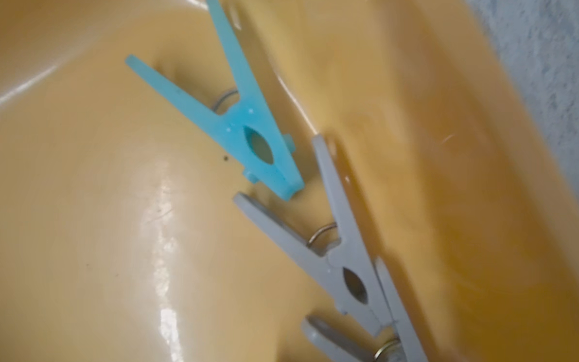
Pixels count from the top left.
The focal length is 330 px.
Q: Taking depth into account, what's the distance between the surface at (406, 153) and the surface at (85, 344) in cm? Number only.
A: 11.4
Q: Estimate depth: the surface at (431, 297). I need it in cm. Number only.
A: 10.0
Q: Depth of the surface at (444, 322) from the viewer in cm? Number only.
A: 10.0
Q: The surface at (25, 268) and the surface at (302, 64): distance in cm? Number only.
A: 10.2
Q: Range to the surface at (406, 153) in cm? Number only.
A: 10.4
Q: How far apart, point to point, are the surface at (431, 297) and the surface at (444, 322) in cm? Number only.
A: 0.9
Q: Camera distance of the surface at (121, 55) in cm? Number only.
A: 11.3
